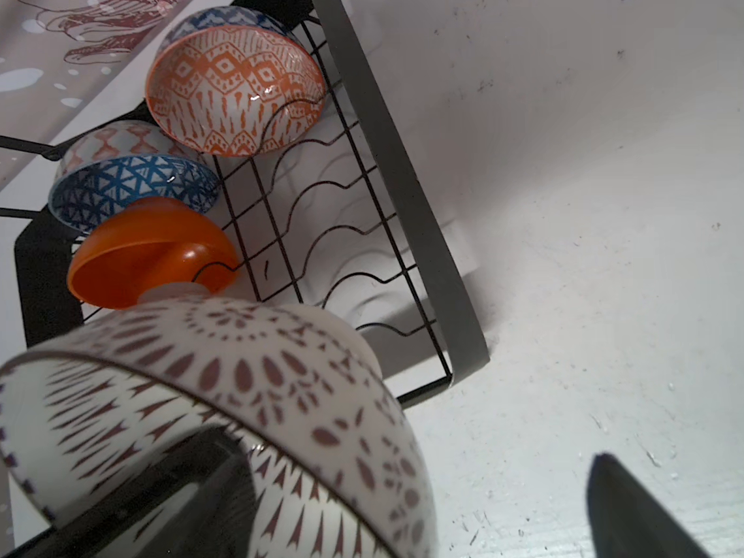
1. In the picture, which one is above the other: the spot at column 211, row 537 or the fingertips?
The fingertips.
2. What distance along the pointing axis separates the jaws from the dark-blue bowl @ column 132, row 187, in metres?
0.257 m.
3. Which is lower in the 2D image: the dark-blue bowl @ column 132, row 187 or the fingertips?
The fingertips.
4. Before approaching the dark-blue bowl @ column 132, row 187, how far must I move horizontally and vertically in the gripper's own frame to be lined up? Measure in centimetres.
Left: 22.0 cm, down: 4.0 cm.
